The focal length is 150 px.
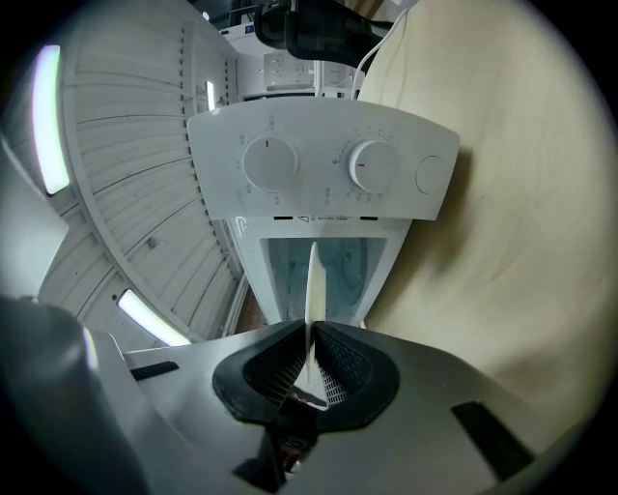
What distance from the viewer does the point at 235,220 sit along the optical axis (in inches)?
6.32

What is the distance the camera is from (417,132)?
8.0 cm

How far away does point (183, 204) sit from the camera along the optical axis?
184.9 centimetres

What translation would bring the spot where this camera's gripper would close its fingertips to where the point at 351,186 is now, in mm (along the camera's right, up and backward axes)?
(40, 103, -3)

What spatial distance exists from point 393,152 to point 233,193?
127mm

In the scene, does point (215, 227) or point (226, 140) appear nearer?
point (226, 140)

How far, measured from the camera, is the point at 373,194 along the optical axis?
0.114m

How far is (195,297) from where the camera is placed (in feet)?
6.748

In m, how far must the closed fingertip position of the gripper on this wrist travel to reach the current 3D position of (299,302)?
0.334

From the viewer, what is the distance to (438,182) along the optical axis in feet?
0.340

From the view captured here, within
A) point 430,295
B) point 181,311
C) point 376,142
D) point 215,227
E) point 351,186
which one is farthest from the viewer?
point 215,227

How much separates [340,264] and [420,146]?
43.0cm

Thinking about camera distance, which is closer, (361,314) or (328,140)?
(328,140)

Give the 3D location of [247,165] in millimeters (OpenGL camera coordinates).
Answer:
(-42, 55, -86)

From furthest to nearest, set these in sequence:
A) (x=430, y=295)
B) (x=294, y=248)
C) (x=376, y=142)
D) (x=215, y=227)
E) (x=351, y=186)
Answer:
(x=215, y=227) → (x=294, y=248) → (x=430, y=295) → (x=351, y=186) → (x=376, y=142)

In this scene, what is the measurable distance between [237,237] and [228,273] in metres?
3.608

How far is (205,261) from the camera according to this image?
241.1cm

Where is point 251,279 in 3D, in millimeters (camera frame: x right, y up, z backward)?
(-97, -52, -229)

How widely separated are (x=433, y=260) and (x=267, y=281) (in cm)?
24.8

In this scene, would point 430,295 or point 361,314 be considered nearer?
point 430,295

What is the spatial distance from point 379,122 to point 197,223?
297.4 centimetres

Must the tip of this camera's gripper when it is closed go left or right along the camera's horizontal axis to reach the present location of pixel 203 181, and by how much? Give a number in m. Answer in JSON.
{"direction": "left", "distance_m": 0.084}

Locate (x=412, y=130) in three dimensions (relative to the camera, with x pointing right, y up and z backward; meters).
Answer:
(0.078, 0.090, -0.079)

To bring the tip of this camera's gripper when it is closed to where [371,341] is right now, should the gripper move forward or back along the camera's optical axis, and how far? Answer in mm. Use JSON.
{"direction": "back", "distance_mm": 36}

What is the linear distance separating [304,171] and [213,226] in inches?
128.03

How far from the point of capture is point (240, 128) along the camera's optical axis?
0.080 meters

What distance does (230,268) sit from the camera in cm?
328.8
